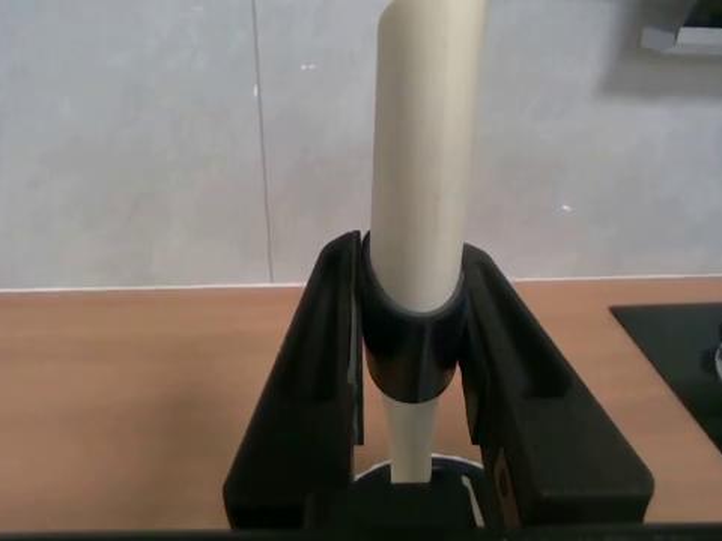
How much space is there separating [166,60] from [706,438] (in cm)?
73.4

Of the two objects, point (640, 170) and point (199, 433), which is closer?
point (199, 433)

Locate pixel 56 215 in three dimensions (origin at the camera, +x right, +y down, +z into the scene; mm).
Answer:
(-395, -71, 642)

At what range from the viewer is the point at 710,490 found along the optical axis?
1.625 feet

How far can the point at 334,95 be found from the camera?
580mm

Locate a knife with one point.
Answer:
(426, 151)

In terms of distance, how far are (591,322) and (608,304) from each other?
6.4cm

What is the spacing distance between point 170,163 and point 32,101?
155 mm

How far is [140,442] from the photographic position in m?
0.495

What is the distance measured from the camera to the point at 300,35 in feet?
1.762

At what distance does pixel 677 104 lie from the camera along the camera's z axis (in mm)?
633

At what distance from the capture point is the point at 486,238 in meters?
0.731

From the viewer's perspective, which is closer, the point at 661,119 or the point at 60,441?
the point at 60,441

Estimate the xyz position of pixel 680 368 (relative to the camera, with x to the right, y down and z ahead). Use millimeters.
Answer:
(411, 127, 619)

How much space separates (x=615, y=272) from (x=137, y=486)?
2.436 ft

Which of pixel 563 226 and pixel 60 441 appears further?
pixel 563 226

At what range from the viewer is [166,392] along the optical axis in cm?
54.5

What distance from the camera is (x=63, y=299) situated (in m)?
0.649
